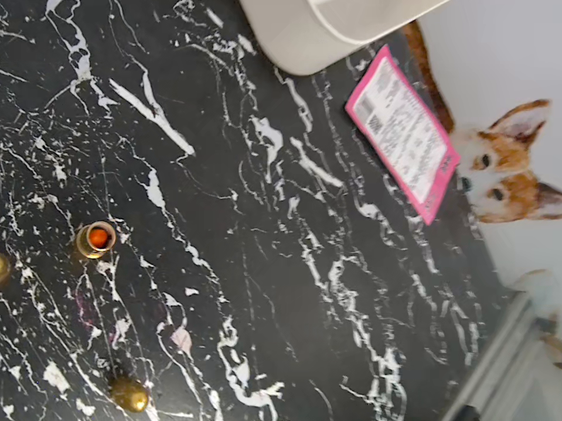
Point <115, 4> lies at roughly thirty centimetres from the camera.
The distance between the camera and point <452, 183> comes out to fifty-four centimetres.
Point <148, 323> is at a depth of twenty-seven centimetres.
The camera sees point <242, 410> at a depth of thirty-one centimetres.
The image puts point <37, 170> at a depth of twenty-four centimetres.
The camera depth at point <392, 8> is forty-six centimetres.
Seen from the camera, point <1, 336> lies at a depth of twenty-one centimetres.
